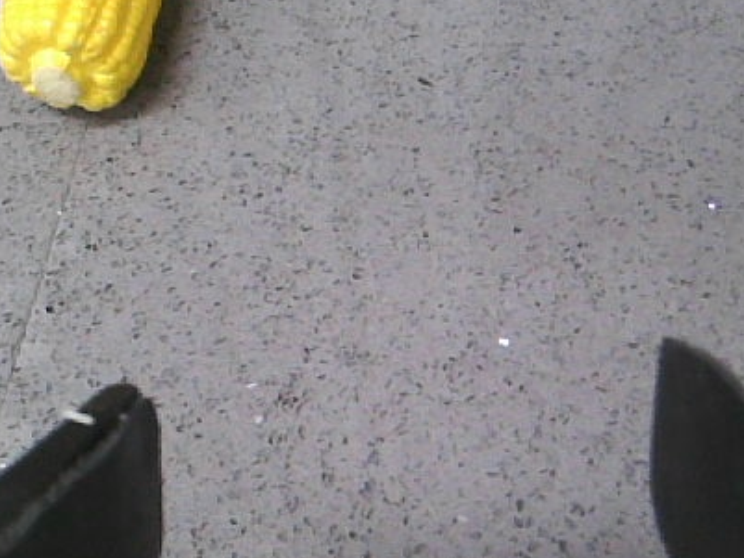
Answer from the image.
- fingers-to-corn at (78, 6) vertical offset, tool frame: Up: 22 mm
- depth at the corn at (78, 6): 305 mm
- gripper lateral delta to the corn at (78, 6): Left: 109 mm
